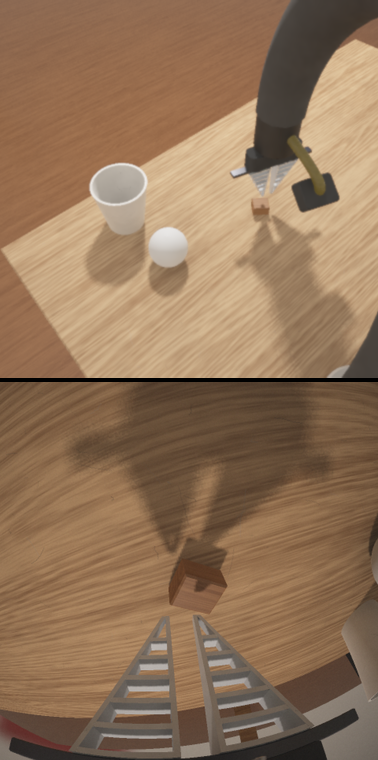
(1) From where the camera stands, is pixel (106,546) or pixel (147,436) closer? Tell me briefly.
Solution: That would be pixel (147,436).
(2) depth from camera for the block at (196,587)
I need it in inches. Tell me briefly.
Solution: Roughly 4.5 in from the viewpoint.
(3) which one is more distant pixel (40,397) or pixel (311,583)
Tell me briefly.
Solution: Pixel (311,583) is more distant.
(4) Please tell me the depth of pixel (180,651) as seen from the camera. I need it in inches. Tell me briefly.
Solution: Somewhere near 6.8 in.
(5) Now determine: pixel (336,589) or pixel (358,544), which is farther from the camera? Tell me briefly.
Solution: Looks like pixel (336,589).
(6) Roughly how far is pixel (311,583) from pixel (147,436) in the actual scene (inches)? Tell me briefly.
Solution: Roughly 5.9 in in a straight line.
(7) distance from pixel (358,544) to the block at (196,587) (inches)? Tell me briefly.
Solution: Around 5.5 in.
